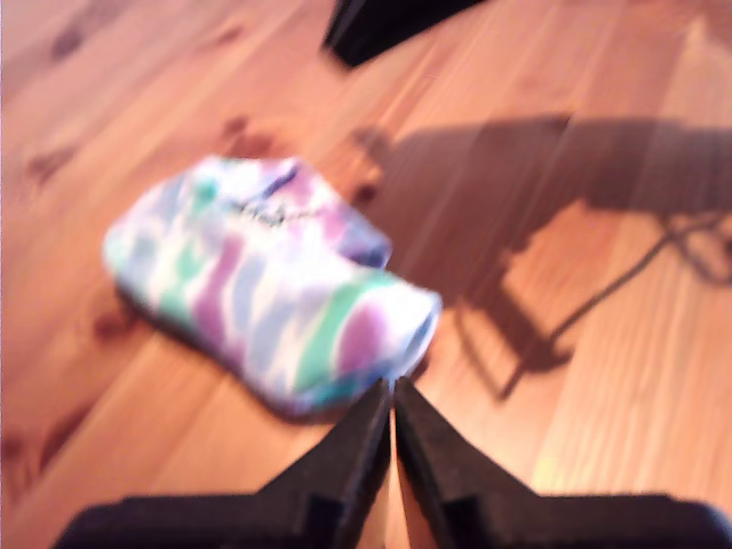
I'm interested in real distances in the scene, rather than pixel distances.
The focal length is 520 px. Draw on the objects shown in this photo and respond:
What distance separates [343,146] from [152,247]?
130mm

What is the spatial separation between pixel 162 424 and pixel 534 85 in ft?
0.968

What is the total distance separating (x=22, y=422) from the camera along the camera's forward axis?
23.9cm

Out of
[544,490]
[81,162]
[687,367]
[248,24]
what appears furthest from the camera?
[248,24]

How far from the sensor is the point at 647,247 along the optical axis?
0.857ft

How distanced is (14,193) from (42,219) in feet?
0.117

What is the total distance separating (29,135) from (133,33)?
123 millimetres

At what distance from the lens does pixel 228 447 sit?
22.4cm

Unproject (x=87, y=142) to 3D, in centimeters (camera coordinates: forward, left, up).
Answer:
(34.6, 19.3, 9.4)

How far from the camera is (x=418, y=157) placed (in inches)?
12.24

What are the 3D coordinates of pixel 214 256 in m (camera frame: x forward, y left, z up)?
(0.241, 0.076, 0.013)

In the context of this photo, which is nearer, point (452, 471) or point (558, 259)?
point (452, 471)

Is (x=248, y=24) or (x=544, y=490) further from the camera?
(x=248, y=24)

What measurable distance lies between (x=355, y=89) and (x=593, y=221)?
0.180 m

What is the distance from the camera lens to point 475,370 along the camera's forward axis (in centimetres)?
23.4

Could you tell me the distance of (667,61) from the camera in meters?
0.339

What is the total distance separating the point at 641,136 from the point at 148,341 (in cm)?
29.4

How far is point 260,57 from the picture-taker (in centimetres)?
38.1

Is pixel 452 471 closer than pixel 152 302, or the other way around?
pixel 452 471

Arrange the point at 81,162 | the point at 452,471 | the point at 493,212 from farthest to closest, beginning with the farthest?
the point at 81,162 > the point at 493,212 > the point at 452,471

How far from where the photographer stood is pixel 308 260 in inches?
8.72

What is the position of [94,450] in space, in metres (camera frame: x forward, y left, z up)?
(0.229, 0.125, -0.073)

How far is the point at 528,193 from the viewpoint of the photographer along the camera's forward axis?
11.33 inches
